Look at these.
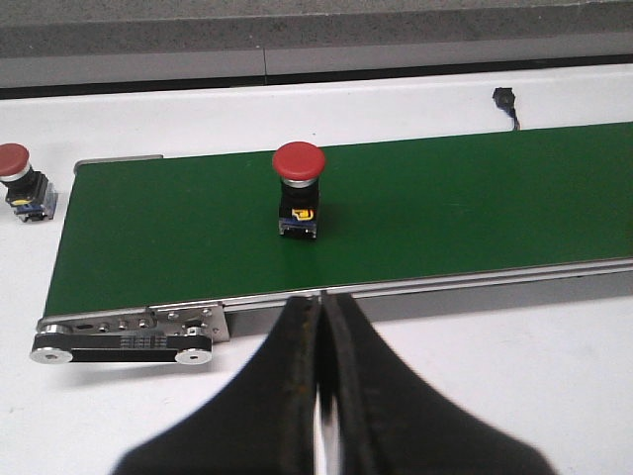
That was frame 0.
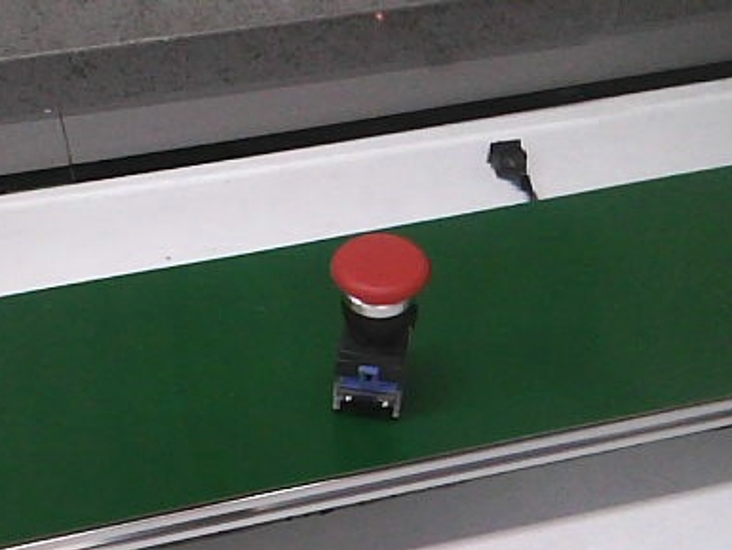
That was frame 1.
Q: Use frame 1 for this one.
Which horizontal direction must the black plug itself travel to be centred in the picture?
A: left
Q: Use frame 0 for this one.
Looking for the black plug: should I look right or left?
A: right
